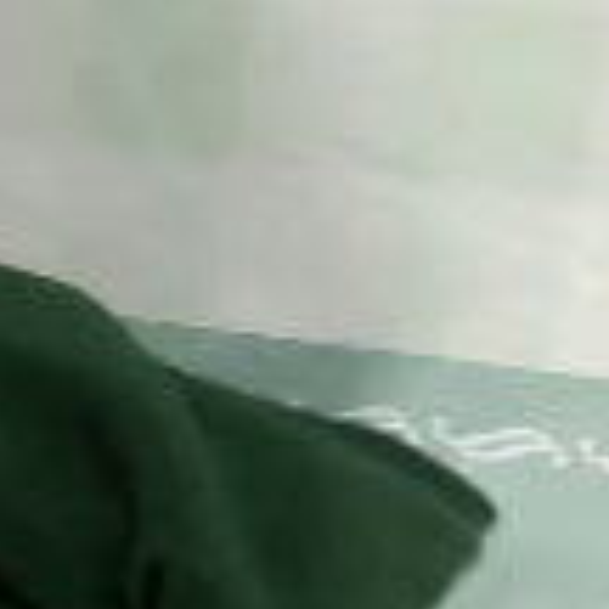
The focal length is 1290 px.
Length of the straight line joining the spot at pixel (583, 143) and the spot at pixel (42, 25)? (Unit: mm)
Roughly 134 mm

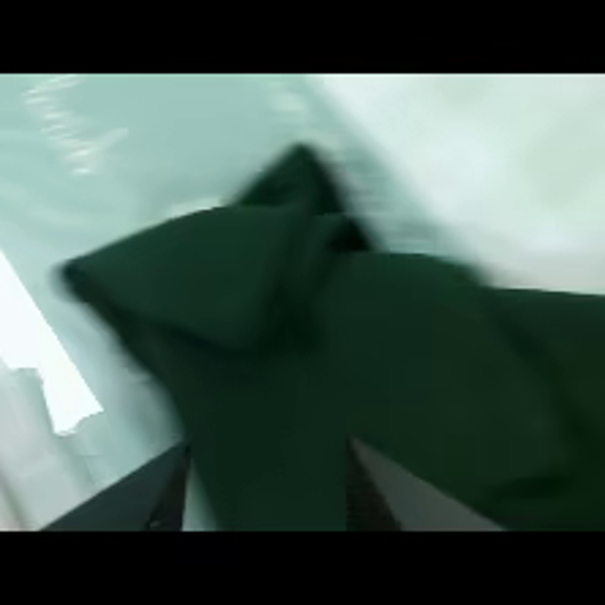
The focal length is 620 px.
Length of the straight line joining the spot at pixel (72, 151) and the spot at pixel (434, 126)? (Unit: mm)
Roughly 250 mm

